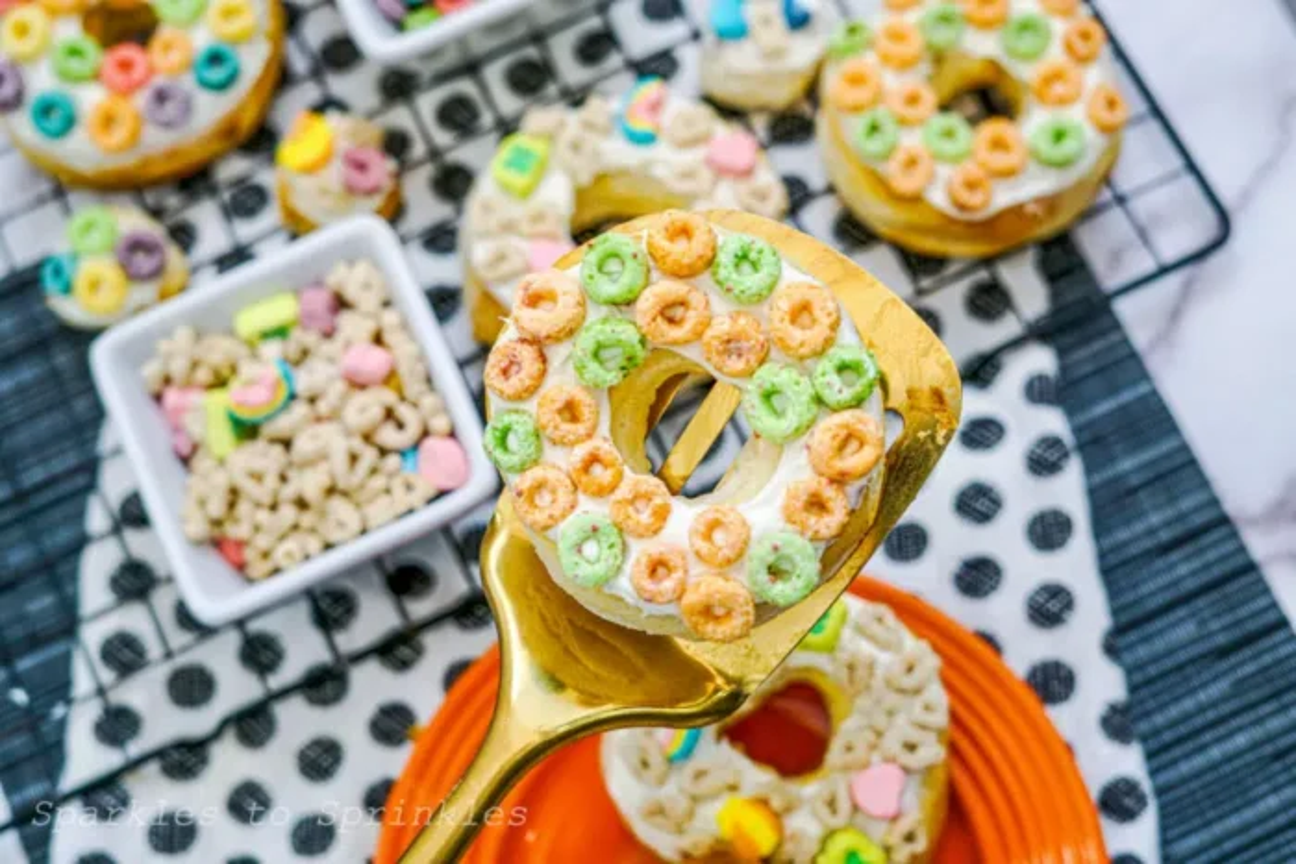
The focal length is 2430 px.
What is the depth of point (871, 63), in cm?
69.3
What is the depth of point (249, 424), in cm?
67.6
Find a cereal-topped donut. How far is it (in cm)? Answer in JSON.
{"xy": [611, 393], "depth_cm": 50.9}
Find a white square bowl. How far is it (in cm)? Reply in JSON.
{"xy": [217, 313], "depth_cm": 67.9}
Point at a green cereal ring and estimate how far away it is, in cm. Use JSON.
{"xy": [778, 404], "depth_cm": 49.2}
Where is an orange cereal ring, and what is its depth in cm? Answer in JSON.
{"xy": [845, 444], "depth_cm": 48.6}
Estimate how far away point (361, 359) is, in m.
0.67
